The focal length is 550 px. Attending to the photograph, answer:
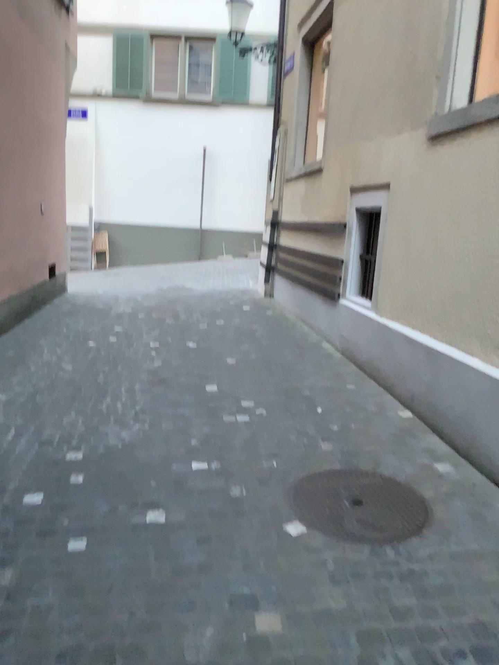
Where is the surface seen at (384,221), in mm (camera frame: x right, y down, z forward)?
(1162, -892, 4711)

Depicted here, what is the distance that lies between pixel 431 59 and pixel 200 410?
303 centimetres

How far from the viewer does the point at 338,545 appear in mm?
2471

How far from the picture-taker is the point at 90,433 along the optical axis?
12.0 feet

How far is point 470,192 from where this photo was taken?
342cm

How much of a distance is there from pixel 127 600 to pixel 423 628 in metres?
1.09

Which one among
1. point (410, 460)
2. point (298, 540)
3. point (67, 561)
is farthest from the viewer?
point (410, 460)

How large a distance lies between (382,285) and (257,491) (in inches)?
96.5

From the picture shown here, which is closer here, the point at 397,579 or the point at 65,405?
the point at 397,579

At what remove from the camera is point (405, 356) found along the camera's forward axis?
4.22 meters

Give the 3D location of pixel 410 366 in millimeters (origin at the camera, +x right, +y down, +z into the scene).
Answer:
(1209, 307, 4117)

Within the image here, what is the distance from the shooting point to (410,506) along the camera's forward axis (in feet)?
9.23

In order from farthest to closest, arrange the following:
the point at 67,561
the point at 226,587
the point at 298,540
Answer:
the point at 298,540, the point at 67,561, the point at 226,587

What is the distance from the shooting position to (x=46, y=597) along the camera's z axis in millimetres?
2098

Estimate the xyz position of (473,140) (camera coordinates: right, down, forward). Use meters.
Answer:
(1.38, -1.14, 3.39)

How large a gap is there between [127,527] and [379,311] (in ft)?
9.84

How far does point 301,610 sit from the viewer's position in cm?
205

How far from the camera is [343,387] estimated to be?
4.76m

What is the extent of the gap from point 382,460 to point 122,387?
7.42 feet

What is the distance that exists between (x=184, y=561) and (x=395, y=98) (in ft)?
12.4

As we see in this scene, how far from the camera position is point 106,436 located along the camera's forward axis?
3621 millimetres

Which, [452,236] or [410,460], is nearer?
[410,460]
